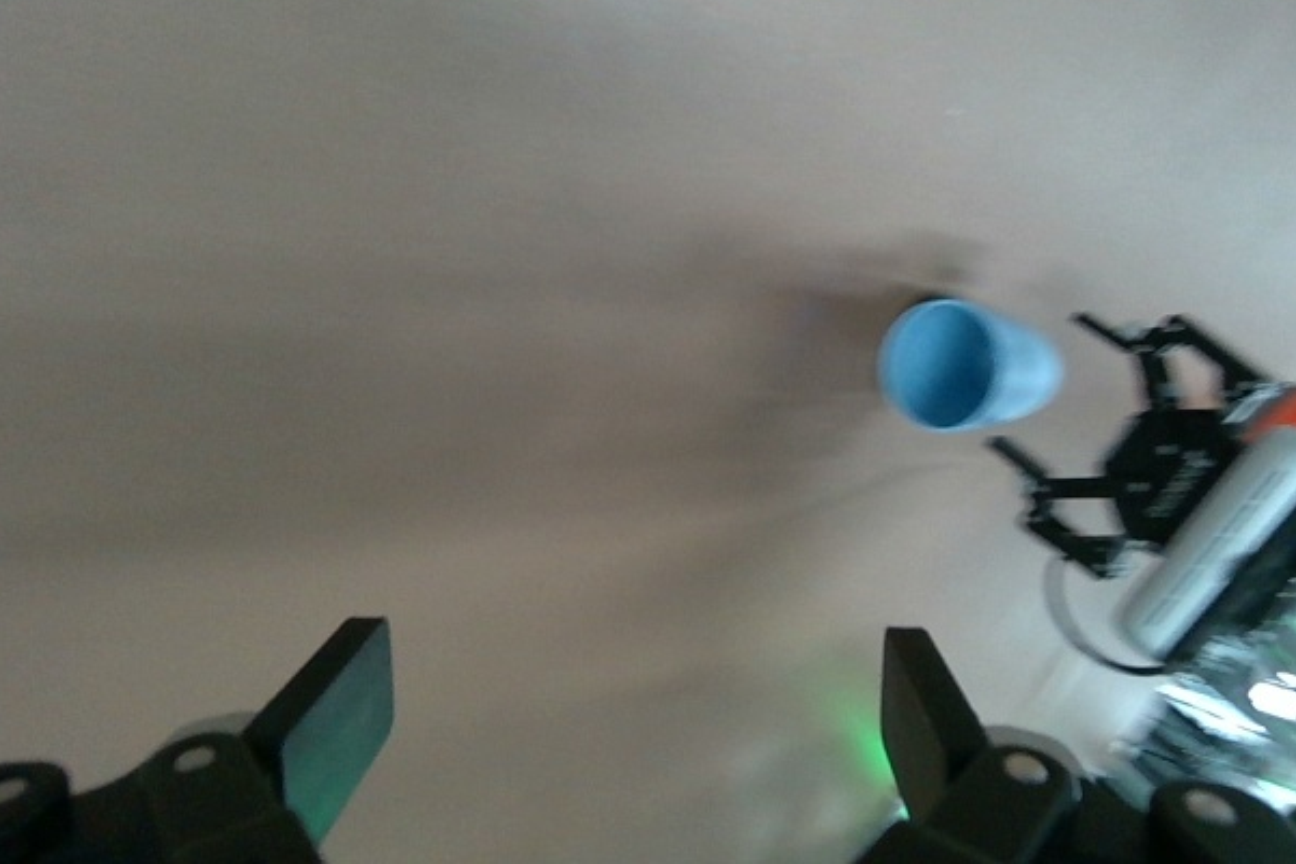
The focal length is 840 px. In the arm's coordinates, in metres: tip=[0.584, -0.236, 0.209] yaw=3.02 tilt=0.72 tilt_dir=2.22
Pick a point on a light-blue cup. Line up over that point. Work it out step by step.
Light-blue cup: pixel (964, 367)
Where the gripper would land: (363, 260)
Offset right in the image ~ 0.338 m
Offset up in the image ~ -0.161 m
Image right, in the arm's axes = (cos(yaw), sin(yaw)) = (cos(3.02), sin(3.02)) = (-0.993, 0.121)
Image up, in the arm's axes = (-sin(yaw), cos(yaw)) = (-0.121, -0.993)
Move = offset right * image right + offset up * image up = 0.338 * (-0.993, 0.121) + (-0.161) * (-0.121, -0.993) = (-0.316, 0.201) m
Target = tip + move = (0.584, -0.236) + (-0.316, 0.201) = (0.268, -0.035) m
Length of the move = sqrt((-0.316)**2 + 0.201**2) = 0.375 m
Lined up before the move (within 0.02 m)? 0.375 >= 0.02, so no
